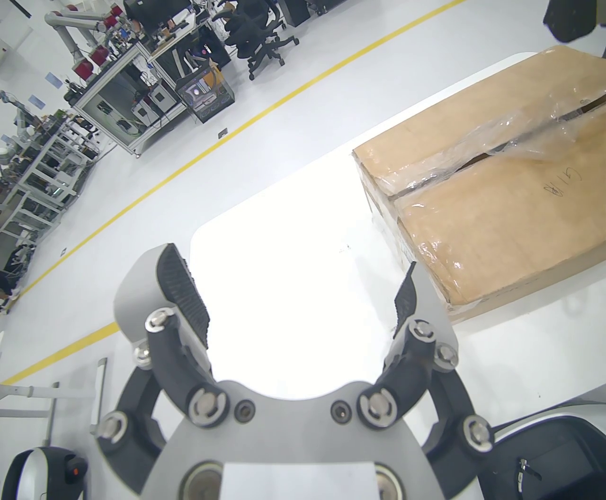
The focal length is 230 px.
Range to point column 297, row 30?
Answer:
Around 9 feet.
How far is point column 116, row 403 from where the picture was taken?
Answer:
Around 4 feet.
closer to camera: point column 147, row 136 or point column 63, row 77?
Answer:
Point column 147, row 136.
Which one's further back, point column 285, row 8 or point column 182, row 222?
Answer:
Point column 285, row 8.
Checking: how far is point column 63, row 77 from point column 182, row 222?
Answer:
Around 17 feet.
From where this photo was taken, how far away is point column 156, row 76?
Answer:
Around 9 feet.
